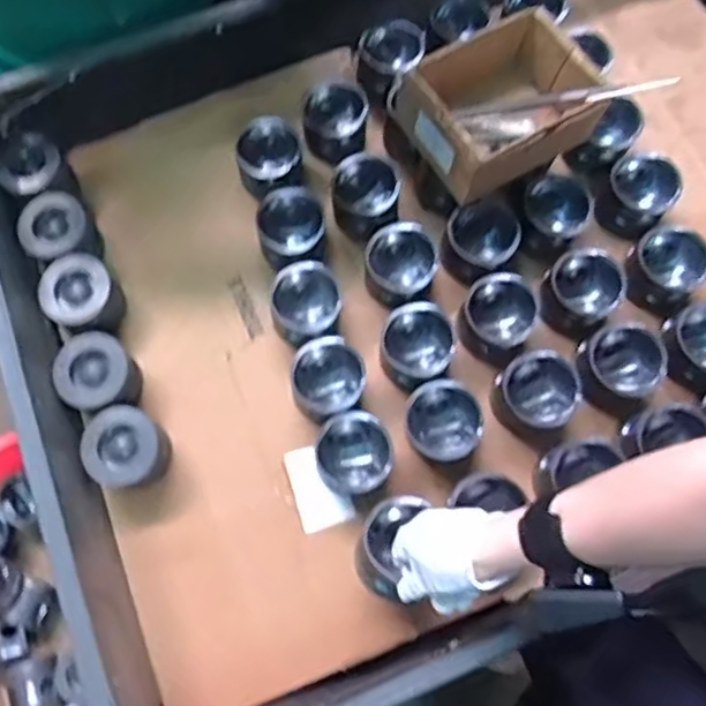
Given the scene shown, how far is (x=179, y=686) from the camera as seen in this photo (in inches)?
31.15

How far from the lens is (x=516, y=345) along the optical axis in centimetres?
83.2

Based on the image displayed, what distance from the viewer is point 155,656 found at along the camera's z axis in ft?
2.608

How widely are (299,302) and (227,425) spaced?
17.2 cm

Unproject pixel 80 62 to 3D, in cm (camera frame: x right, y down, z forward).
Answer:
(-33.2, -35.3, 82.6)

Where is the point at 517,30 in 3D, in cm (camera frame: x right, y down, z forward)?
(18.6, -36.5, 79.8)

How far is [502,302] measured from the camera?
845mm

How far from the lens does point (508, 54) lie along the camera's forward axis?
2.699ft

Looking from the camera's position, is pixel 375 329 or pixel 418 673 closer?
pixel 418 673

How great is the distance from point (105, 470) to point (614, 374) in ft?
1.914

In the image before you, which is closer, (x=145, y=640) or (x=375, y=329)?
(x=145, y=640)

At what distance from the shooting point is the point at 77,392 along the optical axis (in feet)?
2.585

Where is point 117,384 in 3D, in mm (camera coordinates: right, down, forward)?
(-272, 36, 810)

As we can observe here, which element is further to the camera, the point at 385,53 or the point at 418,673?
the point at 385,53

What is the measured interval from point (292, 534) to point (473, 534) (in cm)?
30.7

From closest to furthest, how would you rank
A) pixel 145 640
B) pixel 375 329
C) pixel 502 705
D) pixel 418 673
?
1. pixel 418 673
2. pixel 145 640
3. pixel 375 329
4. pixel 502 705

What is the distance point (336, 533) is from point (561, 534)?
379 millimetres

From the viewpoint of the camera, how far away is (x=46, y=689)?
1174 millimetres

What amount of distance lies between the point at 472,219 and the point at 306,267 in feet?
0.701

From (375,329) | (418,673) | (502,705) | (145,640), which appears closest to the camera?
(418,673)

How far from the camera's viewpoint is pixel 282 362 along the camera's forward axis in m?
0.890

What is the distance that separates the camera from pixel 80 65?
0.826 m

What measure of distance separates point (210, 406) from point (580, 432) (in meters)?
0.440
